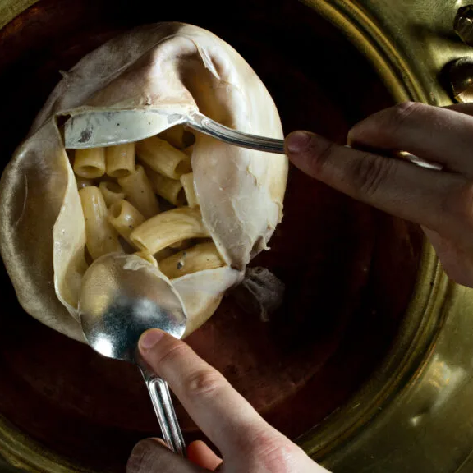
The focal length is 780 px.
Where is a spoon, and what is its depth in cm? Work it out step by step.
Pixel: (168, 118)
Edge pixels: (67, 121), (441, 165)
Apparent size = sqrt((441 - 67)**2 + (165 - 121)**2) = 377 px
True size ~ 19.1 cm
Depth = focal length * true size / apparent size = 780 * 19.1 / 377 = 39.5 cm
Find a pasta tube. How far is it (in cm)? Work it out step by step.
Pixel: (168, 229)
Edge pixels: (131, 241), (201, 218)
Apparent size = sqrt((201 - 131)**2 + (241 - 218)**2) = 74 px
True size ~ 4.0 cm
Depth = focal length * true size / apparent size = 780 * 4.0 / 74 = 42.2 cm
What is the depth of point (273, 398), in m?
0.481
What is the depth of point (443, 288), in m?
0.422
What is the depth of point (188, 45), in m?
0.407
